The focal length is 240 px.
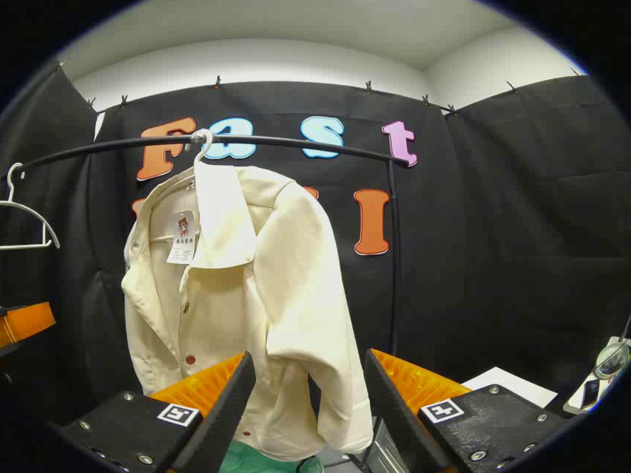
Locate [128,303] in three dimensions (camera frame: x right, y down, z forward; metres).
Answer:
(-0.346, 0.135, 0.318)

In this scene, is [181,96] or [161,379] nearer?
[161,379]

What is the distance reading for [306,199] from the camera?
10.47 inches

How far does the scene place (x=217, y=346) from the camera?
294mm

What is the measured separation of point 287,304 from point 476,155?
1.282m

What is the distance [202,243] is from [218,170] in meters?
0.130

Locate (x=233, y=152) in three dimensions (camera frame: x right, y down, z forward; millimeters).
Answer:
(-346, -413, 909)

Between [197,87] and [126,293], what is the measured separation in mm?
1243

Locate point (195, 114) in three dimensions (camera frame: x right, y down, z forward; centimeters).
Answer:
(-57.0, -68.5, 89.6)

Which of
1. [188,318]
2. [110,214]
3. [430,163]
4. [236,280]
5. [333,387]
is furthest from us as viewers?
[430,163]

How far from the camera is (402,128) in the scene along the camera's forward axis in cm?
105.1

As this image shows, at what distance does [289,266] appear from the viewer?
0.880ft

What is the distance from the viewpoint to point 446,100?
3.885ft

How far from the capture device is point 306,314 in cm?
23.5

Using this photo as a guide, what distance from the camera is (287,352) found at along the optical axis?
0.755 ft

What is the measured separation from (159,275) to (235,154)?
73.4 centimetres

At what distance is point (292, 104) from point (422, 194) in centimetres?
78.7

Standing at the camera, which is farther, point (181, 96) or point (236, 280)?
point (181, 96)

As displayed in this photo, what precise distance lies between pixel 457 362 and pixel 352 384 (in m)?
1.211

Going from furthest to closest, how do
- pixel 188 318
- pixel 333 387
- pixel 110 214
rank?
pixel 110 214
pixel 188 318
pixel 333 387

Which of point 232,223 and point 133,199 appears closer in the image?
point 232,223

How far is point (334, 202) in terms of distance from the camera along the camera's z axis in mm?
929

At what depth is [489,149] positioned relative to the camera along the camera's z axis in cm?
89.3
